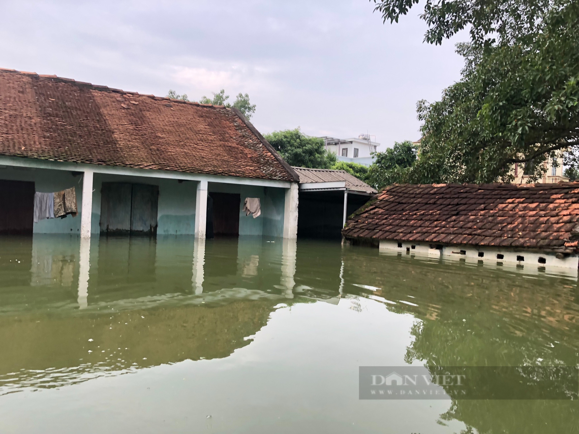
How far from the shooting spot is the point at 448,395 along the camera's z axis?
3.40 meters

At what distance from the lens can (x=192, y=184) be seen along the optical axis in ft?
59.5

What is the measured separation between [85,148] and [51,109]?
271cm

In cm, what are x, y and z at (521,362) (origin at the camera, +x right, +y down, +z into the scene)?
(193, 121, 404)

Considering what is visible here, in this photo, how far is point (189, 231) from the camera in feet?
59.1

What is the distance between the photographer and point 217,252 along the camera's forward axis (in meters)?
11.9

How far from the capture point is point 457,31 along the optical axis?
33.9 feet

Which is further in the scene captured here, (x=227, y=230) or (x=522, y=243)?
(x=227, y=230)

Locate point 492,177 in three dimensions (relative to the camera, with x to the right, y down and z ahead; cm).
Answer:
(648, -125, 1553)

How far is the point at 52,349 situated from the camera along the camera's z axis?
3.89 meters

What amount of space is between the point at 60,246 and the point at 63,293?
21.1ft

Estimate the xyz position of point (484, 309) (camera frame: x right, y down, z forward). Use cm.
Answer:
(237, 112, 592)

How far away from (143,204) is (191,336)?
44.6ft

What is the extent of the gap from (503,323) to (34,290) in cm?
549

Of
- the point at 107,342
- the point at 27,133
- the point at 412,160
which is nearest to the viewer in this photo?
the point at 107,342

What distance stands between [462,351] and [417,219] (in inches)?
384

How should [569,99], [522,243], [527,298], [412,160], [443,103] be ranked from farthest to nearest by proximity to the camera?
1. [412,160]
2. [443,103]
3. [522,243]
4. [569,99]
5. [527,298]

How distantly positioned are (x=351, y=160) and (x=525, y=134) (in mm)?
35634

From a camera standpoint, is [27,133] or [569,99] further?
[27,133]

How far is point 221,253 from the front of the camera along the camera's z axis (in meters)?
11.6

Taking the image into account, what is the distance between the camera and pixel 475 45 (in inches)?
455

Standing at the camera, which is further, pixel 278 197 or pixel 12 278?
pixel 278 197

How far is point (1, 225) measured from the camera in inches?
585
